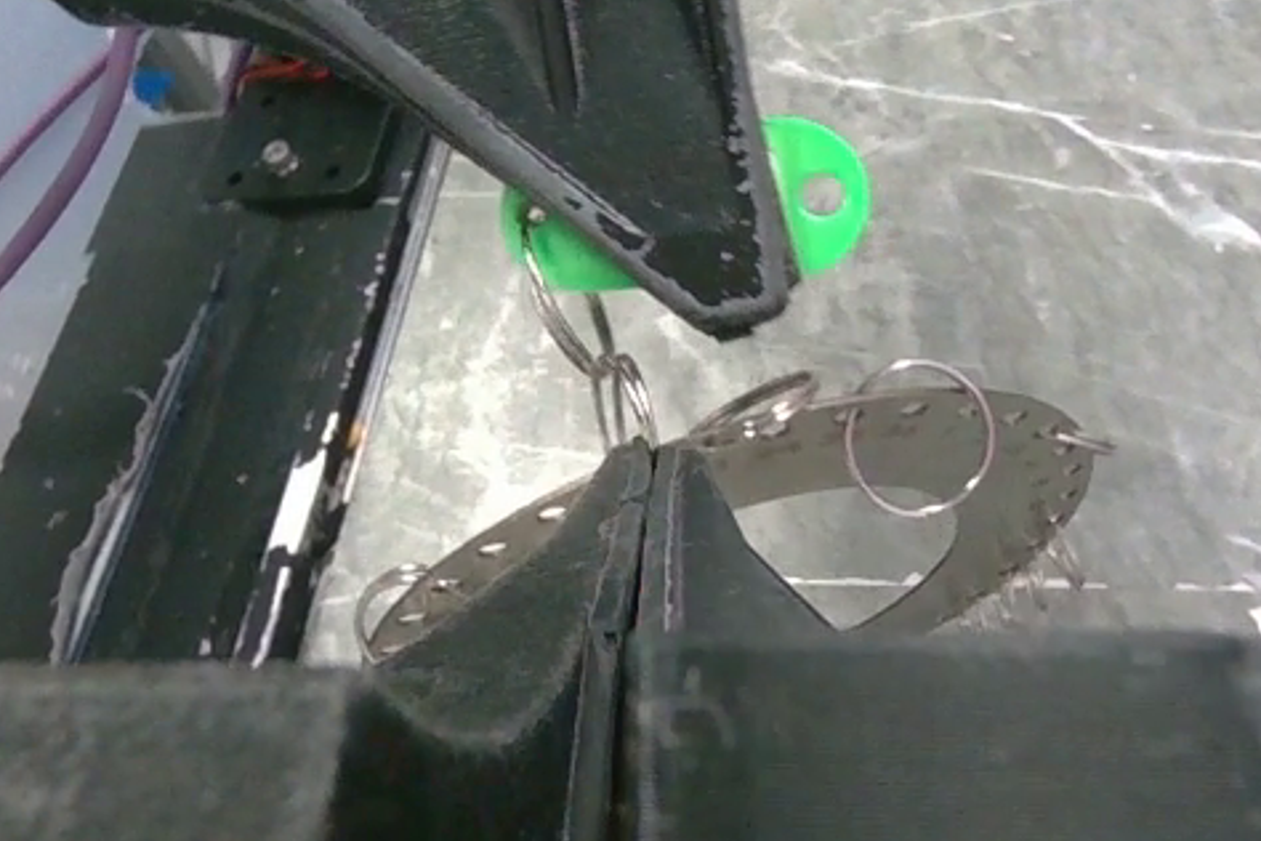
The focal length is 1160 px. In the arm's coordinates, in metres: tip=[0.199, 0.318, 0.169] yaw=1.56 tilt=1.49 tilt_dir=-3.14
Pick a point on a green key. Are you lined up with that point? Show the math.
Green key: pixel (815, 163)
Spot straight below the gripper: (807, 789)
Error right in the picture ≈ 0.024 m
Error up in the picture ≈ 0.037 m
Picture right, in the arm's axes = (cos(yaw), sin(yaw)) = (cos(1.56), sin(1.56)) = (0.011, 1.000)
Picture up, in the arm's axes = (-sin(yaw), cos(yaw)) = (-1.000, 0.011)
Move = error right × picture right + error up × picture up = 0.024 × (0.011, 1.000) + 0.037 × (-1.000, 0.011) = (-0.037, 0.024) m
New position = tip + move = (0.199, 0.318) + (-0.037, 0.024) = (0.162, 0.342) m
Distance to move = √((-0.037)² + 0.024²) = 0.044 m
Lined up (within 0.02 m)? 0.044 ≥ 0.02, so no
